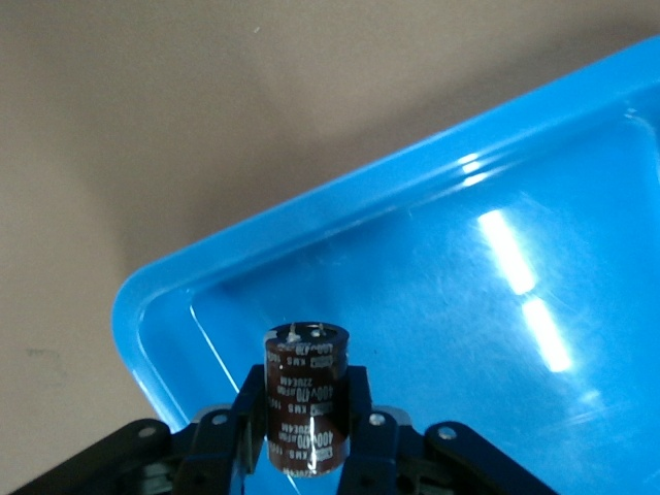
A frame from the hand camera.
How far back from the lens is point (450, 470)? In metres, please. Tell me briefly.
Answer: Looking through the camera, point (450, 470) is about 0.100m away.
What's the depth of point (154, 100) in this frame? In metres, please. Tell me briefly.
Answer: From where the picture was taken, point (154, 100) is about 0.174m away.
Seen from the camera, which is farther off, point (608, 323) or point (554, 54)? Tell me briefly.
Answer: Depth comparison of point (608, 323) and point (554, 54): the farther is point (608, 323).
